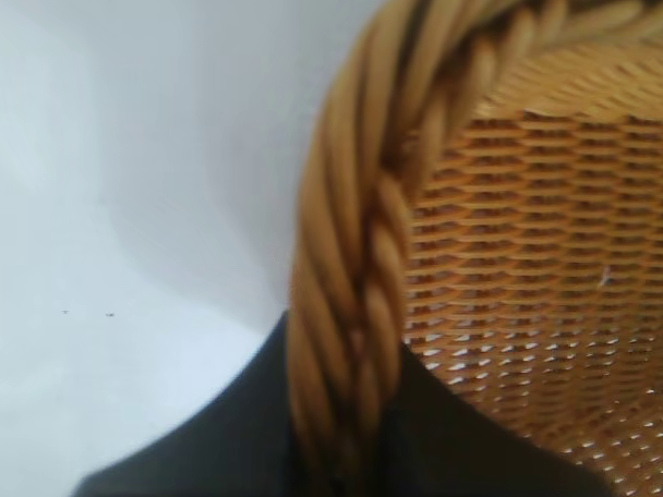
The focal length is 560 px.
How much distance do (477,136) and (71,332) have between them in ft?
0.48

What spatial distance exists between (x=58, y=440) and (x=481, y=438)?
0.19 m

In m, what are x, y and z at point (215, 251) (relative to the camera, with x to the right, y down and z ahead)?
(-0.041, 0.001, 0.199)

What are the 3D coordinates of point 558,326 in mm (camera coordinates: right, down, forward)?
(78, 27, 195)

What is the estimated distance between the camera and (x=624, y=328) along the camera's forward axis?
20.4 cm

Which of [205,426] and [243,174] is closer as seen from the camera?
[205,426]

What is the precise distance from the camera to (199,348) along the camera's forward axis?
0.690 feet

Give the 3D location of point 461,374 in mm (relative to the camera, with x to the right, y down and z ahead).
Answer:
(44, 42, 190)

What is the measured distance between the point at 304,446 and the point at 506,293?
11.5 centimetres

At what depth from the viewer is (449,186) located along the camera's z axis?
0.17 metres

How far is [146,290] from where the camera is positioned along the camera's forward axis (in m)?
0.20

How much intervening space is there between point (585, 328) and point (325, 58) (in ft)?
0.42

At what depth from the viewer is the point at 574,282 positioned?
7.56 inches

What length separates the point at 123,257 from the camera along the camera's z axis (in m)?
0.19

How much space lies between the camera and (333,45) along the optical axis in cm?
18.5

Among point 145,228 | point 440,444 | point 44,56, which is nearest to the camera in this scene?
point 440,444

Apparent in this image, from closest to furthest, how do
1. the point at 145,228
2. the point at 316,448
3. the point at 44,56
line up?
the point at 316,448
the point at 44,56
the point at 145,228

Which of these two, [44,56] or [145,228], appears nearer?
[44,56]

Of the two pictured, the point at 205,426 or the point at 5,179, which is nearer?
the point at 205,426

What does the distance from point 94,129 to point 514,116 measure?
12.7cm

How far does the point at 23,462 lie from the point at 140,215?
0.10 meters

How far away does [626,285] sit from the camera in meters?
0.20

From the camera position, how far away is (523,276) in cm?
18.5
